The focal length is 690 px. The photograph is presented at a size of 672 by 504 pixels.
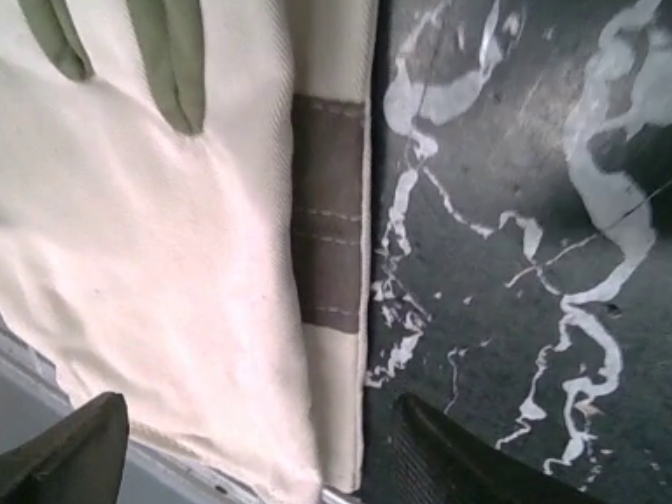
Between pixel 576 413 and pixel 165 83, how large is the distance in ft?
0.44

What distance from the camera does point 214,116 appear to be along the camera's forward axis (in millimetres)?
157

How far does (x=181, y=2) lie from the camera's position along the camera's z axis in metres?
0.14

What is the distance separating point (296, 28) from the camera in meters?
0.16

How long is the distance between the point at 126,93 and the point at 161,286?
0.218 feet

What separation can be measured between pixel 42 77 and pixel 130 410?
0.473 feet

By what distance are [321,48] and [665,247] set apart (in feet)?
0.28

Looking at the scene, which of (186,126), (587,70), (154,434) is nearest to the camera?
(587,70)

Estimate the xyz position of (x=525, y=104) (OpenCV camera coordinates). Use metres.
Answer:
(0.038, -0.030, 0.146)

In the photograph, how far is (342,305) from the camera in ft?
0.68

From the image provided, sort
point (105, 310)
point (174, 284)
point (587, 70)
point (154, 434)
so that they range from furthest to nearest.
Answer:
point (154, 434)
point (105, 310)
point (174, 284)
point (587, 70)

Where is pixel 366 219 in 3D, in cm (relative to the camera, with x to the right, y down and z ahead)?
(0.8, -0.8, 18.3)

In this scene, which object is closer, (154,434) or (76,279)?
(76,279)

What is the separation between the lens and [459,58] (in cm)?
14.8

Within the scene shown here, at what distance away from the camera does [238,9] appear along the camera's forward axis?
0.14 m

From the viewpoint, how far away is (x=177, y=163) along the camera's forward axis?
174 mm

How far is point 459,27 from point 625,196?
48mm

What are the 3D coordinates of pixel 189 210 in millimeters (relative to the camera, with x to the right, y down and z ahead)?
(-39, -11, 184)

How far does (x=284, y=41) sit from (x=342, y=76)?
0.03 meters

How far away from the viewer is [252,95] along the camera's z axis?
5.82 inches

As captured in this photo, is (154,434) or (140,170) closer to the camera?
(140,170)

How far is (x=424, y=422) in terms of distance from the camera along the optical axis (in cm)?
12.1
